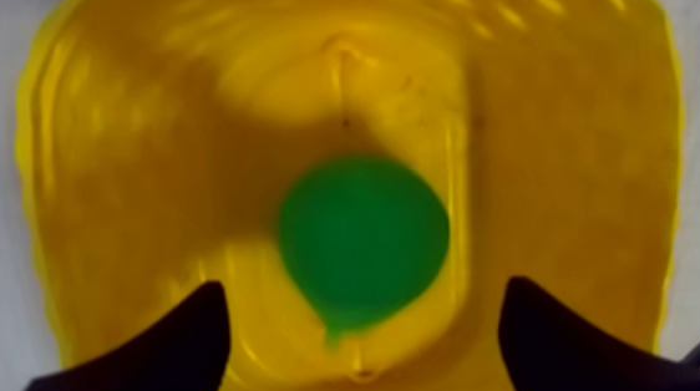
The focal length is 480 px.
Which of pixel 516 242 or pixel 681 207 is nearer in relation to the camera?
pixel 516 242

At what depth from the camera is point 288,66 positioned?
8.13 inches

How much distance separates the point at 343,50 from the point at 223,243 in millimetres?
104

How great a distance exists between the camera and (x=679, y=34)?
0.222m

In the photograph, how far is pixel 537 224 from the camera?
199 mm

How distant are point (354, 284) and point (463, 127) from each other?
9.1 cm

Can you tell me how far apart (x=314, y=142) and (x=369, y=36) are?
0.054 metres

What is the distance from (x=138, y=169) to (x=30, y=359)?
18.2 centimetres

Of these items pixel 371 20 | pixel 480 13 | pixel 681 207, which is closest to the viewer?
pixel 480 13

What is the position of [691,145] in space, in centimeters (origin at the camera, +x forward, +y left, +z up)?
(23.2, -20.3, 3.1)

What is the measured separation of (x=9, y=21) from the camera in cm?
20.4

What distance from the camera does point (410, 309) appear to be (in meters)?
0.241

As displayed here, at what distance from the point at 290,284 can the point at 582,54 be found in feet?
0.555

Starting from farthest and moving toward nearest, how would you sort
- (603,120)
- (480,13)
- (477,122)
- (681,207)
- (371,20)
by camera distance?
(681,207) → (477,122) → (371,20) → (480,13) → (603,120)

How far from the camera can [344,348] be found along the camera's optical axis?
0.245m

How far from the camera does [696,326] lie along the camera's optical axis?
9.91 inches

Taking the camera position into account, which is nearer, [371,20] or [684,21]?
[371,20]

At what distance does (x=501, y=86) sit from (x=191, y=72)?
130mm

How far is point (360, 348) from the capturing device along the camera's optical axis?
0.245 meters

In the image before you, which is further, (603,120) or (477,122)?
(477,122)

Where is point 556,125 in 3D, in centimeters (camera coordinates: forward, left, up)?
(17.7, -8.1, 2.8)

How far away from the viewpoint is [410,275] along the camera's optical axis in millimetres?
231

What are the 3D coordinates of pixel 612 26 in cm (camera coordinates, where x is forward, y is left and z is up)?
(13.2, -8.4, 5.5)
